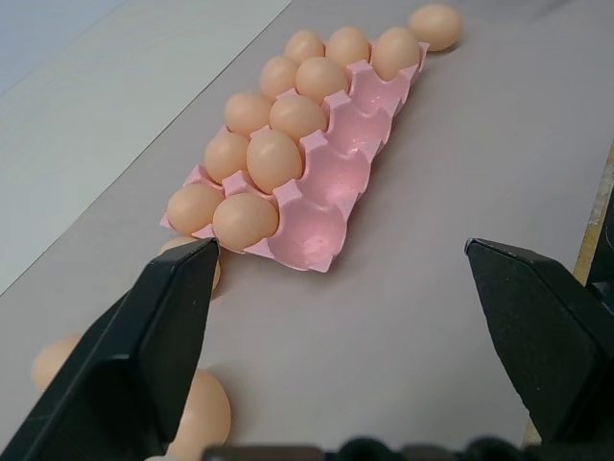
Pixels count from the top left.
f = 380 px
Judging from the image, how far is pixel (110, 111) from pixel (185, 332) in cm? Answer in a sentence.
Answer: The distance is about 45.5 centimeters.
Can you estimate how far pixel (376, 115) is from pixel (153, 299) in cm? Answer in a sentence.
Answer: I'd say 23.8 centimeters.
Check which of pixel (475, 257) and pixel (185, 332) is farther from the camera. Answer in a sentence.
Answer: Pixel (475, 257) lies farther out.
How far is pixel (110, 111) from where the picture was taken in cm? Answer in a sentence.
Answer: It's 44.5 centimeters away.
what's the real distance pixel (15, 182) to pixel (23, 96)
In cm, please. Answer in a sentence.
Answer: That's roughly 22.5 centimeters.
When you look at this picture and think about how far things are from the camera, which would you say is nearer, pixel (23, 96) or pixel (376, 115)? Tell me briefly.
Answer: Looks like pixel (376, 115).
